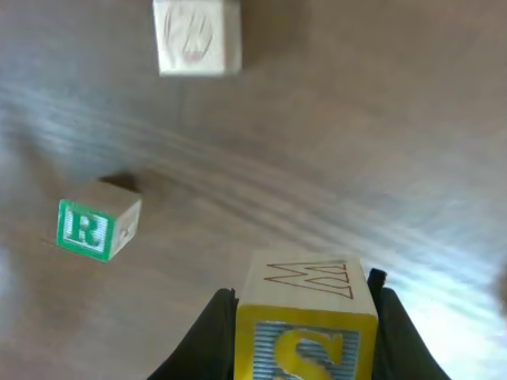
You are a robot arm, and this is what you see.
Looking at the picture, what's the actual width of the cube at (97, 218)?
=> The width across the cube at (97, 218) works out to 4.2 cm.
Where along the depth axis is the cube at (97, 218), counting from the camera?
=> Along the camera's viewing axis, the cube at (97, 218) is 18.6 cm out.
